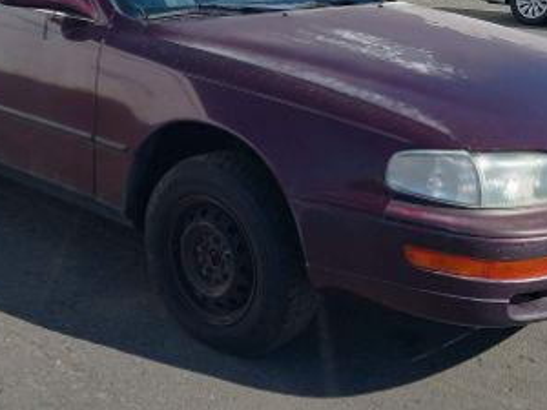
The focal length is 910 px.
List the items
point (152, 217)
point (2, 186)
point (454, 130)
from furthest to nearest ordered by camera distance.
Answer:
point (2, 186) → point (152, 217) → point (454, 130)

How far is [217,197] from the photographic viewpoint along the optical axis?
119 inches

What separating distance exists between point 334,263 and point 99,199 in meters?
1.13

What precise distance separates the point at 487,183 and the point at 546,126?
12.6 inches

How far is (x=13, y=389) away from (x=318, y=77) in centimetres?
142

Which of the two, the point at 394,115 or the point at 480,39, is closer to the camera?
the point at 394,115

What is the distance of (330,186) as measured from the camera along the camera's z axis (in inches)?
108

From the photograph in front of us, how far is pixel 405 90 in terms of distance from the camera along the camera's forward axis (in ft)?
9.38

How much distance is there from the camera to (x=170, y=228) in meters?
3.26

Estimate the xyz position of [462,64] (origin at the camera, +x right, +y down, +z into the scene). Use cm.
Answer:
(65, -49, 317)

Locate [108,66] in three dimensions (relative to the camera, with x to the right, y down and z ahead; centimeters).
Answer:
(-61, -51, 330)

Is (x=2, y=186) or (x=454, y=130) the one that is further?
(x=2, y=186)

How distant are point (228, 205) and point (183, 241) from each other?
0.34 metres

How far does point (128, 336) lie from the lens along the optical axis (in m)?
3.37

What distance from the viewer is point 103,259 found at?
4.05 meters

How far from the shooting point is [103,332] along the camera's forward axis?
3.38 metres

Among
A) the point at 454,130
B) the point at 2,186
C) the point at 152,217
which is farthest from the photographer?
the point at 2,186

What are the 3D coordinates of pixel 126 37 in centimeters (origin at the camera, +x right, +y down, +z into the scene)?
(-54, -62, 327)

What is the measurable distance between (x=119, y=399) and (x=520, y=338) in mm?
1544

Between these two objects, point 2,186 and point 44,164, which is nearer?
point 44,164

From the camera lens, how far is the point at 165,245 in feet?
10.8

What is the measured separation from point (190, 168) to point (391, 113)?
758 millimetres

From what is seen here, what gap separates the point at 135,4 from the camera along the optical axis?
11.1 ft
